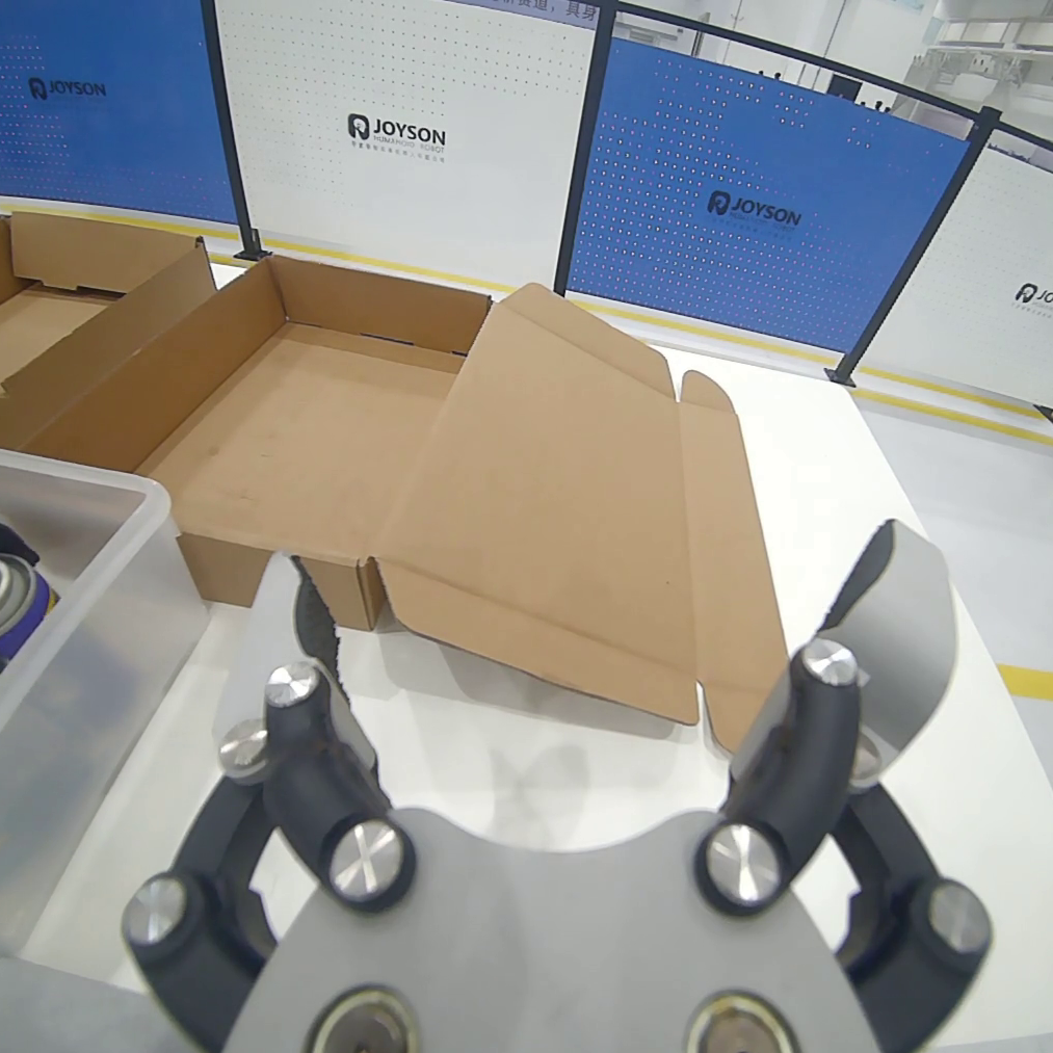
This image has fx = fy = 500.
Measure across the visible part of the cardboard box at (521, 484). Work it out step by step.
Actual size: about 48.2 cm
Endpoints: (117, 368), (765, 554)
Size in the image = sqrt((765 - 117)^2 + (554 - 368)^2) = 674 px
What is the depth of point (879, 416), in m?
2.262
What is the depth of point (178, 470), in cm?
34.3
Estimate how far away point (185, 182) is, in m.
2.146
